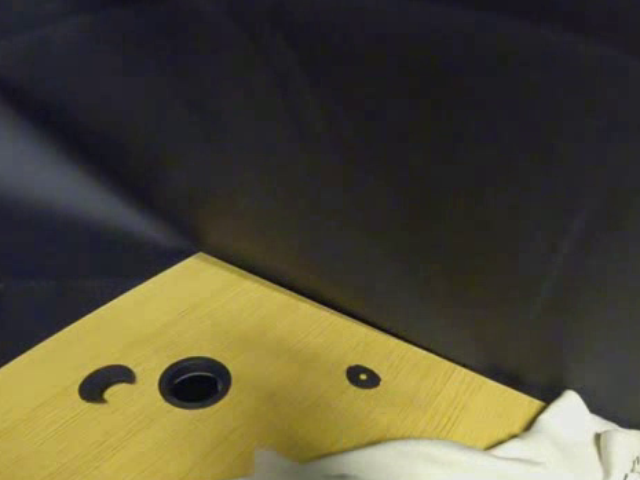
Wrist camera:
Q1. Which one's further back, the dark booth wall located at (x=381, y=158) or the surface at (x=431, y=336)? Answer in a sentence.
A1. The surface at (x=431, y=336) is the more distant one.

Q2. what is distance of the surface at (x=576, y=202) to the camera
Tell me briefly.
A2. 17 centimeters.

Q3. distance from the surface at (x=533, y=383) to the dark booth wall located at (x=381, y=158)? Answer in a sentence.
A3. I get 21 centimeters.

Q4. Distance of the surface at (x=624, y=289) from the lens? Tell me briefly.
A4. Maybe 19 centimeters.

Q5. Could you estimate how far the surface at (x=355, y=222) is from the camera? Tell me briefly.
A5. Depth: 27 centimeters.

